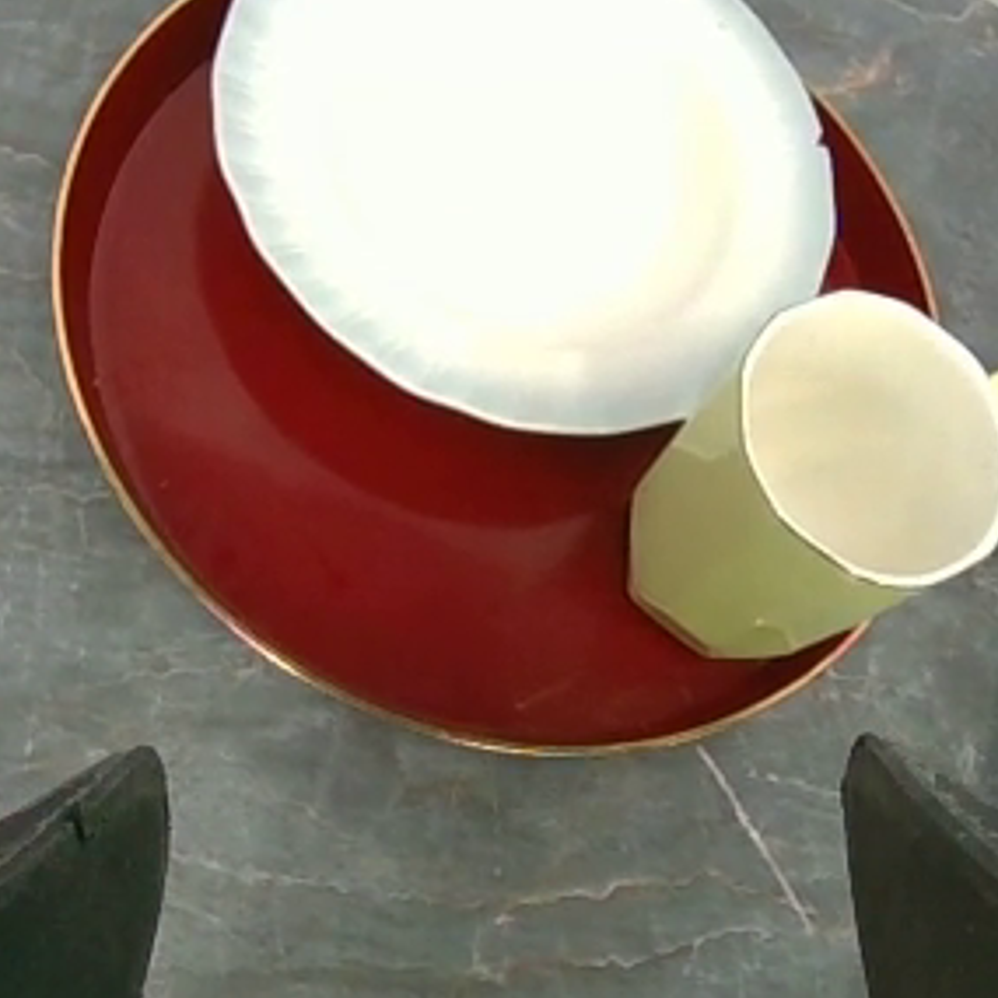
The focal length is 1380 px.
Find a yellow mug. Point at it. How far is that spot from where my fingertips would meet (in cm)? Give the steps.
Where the fingertips would meet: at (505, 782), depth ≈ 14.9 cm
Yellow mug: at (838, 481), depth ≈ 40.1 cm
Ahead = object depth − fingertip depth = 40.1 − 14.9 = 25.2 cm
Right of the fingertips ≈ 9.4 cm
Down from the fingertips ≈ -5.6 cm
Total distance = √(ahead² + right² + down²) = √(25.2² + 9.4² + (-5.6)²) = 27.5 cm
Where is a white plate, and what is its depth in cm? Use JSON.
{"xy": [520, 152], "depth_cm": 46.4}
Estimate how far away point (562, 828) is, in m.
0.424
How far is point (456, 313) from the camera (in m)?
0.426
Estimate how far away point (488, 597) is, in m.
0.434
